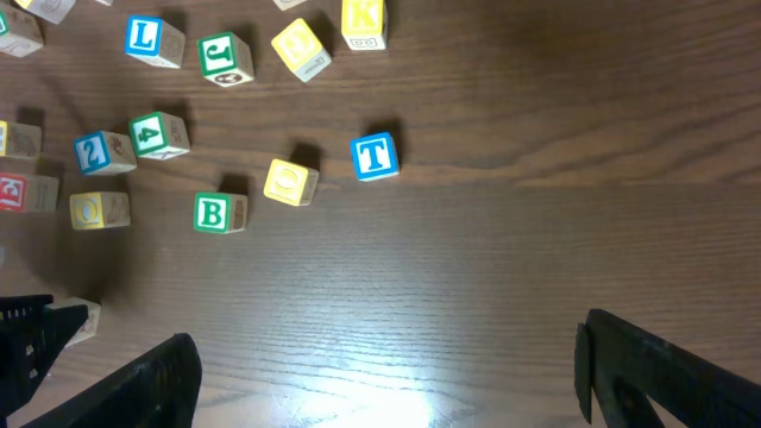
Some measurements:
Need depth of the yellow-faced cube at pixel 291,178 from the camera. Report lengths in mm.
Maybe 294 mm.
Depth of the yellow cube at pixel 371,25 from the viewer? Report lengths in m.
Looks like 0.280 m.
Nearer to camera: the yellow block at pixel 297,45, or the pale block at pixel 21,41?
The yellow block is in front.
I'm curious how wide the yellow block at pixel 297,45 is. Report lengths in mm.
Just about 30 mm.
